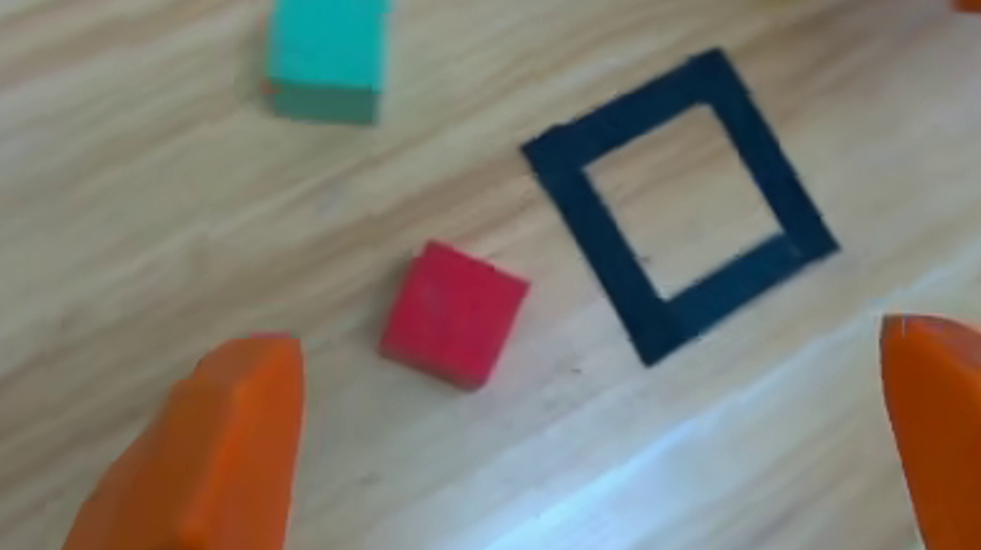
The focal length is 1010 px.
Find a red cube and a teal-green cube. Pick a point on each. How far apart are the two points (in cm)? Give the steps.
Red cube: at (459, 304), depth ~ 34.9 cm
Teal-green cube: at (327, 31), depth ~ 35.6 cm
Gap in the image plane ~ 10.8 cm
Depth gap = 35.6 - 34.9 = 0.7 cm
Total distance = sqrt(gap in the image plane**2 + depth gap**2) = sqrt(10.8**2 + 0.7**2) = 10.8 cm
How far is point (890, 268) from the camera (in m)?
0.43
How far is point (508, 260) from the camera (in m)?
0.40
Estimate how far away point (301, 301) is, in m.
0.38
